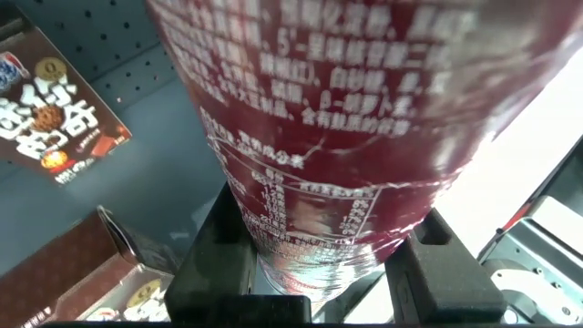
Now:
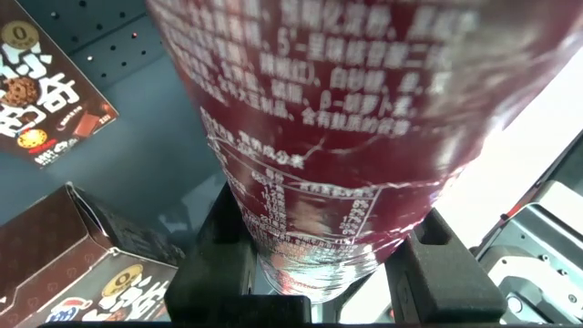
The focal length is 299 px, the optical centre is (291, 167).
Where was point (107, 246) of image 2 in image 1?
[134, 263]
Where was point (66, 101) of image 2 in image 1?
[86, 125]
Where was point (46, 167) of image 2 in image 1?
[64, 185]
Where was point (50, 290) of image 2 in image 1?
[86, 301]
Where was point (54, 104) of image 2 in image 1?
[75, 128]
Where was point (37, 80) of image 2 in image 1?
[62, 107]
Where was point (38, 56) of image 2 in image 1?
[65, 86]
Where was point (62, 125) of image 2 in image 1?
[81, 146]
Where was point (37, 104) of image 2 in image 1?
[61, 128]
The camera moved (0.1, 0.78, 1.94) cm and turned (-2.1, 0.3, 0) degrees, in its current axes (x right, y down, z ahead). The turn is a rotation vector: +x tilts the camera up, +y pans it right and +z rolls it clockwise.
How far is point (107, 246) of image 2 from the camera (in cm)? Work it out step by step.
Match in image 1: (134, 263)
Lens distortion: small
Without the rotation = (134, 263) rotated by (2.1, -0.3, 0) degrees = (134, 251)
Parallax in x = 134 − 107 = 27 px
Pixels from centre = 134 − 291 = -157 px
Depth = (focal length × move right − pixels from centre × move ahead) ÷ parallax = (299 × 0.1 − (-157) × 1.94) ÷ 27 = (29.9 − (-304.58)) ÷ 27 = 334.48 ÷ 27 = 12.4 cm
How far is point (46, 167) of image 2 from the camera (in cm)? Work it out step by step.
Match in image 1: (64, 185)
Lens distortion: small
Without the rotation = (64, 185) rotated by (2.1, -0.3, 0) degrees = (62, 174)
Parallax in x = 62 − 46 = 16 px
Pixels from centre = 62 − 291 = -229 px
Depth = (focal length × move right − pixels from centre × move ahead) ÷ parallax = (299 × 0.1 − (-229) × 1.94) ÷ 16 = (29.9 − (-444.26)) ÷ 16 = 474.16 ÷ 16 = 29.6 cm
